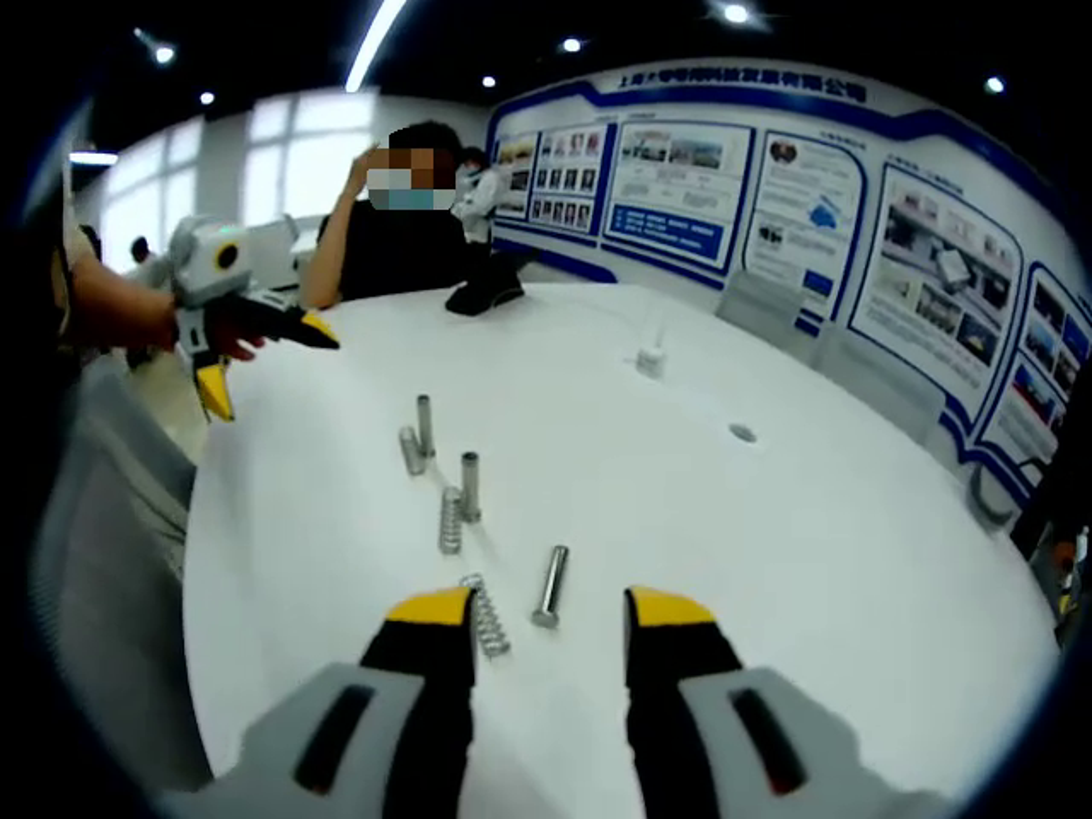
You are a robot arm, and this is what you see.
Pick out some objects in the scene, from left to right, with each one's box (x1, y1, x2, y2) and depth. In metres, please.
- metal pin: [399, 427, 427, 476]; 0.287 m
- metal pin: [416, 394, 435, 459]; 0.280 m
- metal spring: [439, 486, 462, 555]; 0.247 m
- metal spring: [461, 573, 510, 659]; 0.177 m
- metal pin: [461, 452, 481, 522]; 0.235 m
- blue white poster: [495, 135, 537, 218]; 3.351 m
- blue white poster: [529, 125, 606, 234]; 2.829 m
- metal pin: [531, 544, 570, 630]; 0.188 m
- blue white poster: [604, 119, 752, 273]; 1.984 m
- white plastic object: [636, 346, 665, 379]; 0.495 m
- gray chair: [717, 270, 816, 363]; 1.587 m
- blue white poster: [744, 131, 865, 319]; 1.420 m

